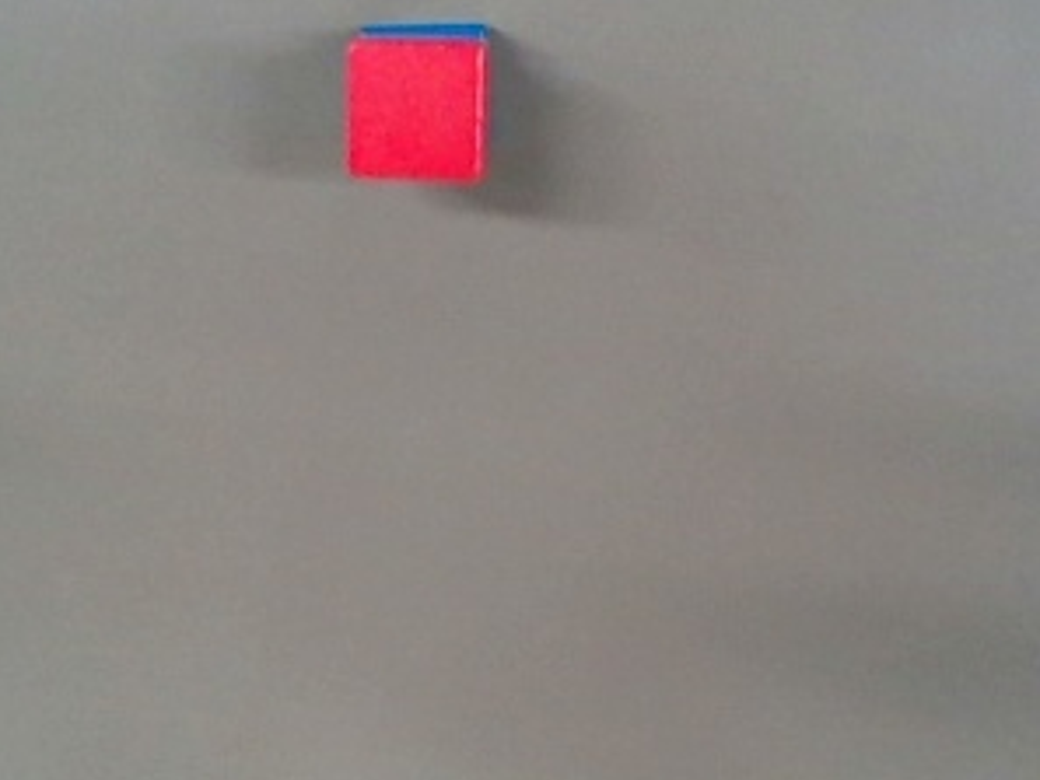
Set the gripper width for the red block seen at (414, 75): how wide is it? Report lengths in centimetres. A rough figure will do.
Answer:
5
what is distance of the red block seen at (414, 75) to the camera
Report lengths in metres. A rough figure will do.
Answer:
0.49
